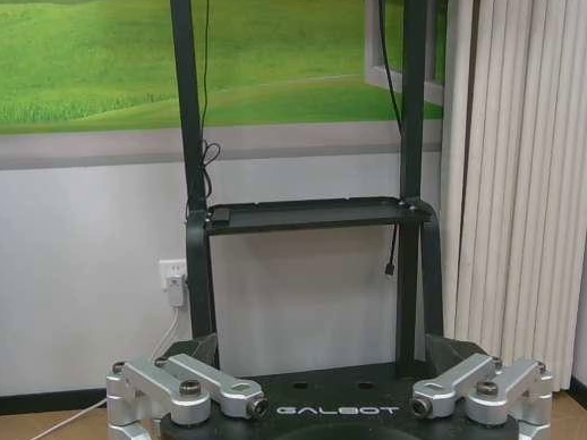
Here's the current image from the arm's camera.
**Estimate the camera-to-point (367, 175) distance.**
46.3 inches

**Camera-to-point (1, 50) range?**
40.7 inches

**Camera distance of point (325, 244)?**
47.4 inches

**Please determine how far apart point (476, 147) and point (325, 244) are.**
17.6 inches

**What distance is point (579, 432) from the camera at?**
42.5 inches

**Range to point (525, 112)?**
40.7 inches

